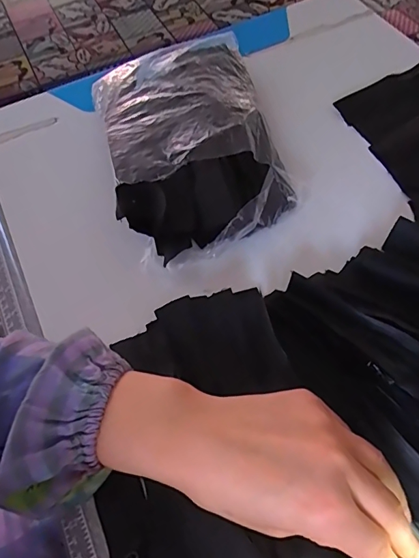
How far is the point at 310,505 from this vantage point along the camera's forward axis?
221mm

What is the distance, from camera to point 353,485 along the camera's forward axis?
0.232 meters

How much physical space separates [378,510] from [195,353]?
14.5cm

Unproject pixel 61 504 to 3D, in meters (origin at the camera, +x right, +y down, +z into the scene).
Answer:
(-0.098, 0.149, 0.294)

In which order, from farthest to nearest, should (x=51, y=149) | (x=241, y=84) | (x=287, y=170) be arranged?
(x=51, y=149) → (x=241, y=84) → (x=287, y=170)

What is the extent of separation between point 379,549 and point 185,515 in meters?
0.111

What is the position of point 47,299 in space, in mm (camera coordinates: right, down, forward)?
(-218, 28, 600)

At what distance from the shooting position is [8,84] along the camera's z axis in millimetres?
546

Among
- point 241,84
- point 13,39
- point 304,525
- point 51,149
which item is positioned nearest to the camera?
point 304,525

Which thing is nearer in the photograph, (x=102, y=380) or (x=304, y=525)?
(x=304, y=525)

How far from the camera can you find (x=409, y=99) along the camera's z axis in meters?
0.474

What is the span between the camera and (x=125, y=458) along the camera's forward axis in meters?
0.254

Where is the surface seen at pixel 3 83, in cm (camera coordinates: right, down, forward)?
(-25.3, -24.0, 54.8)

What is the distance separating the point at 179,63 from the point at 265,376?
0.349 metres

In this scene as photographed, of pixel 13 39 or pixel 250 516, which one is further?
pixel 13 39

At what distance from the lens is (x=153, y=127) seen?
41.4cm

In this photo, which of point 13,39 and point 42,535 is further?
point 13,39

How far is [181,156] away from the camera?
389 mm

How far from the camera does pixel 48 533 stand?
1.357 feet

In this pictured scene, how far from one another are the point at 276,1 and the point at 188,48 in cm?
21.5

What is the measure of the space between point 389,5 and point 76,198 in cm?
48.8

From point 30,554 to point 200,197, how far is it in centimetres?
35.5

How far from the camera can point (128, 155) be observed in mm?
399
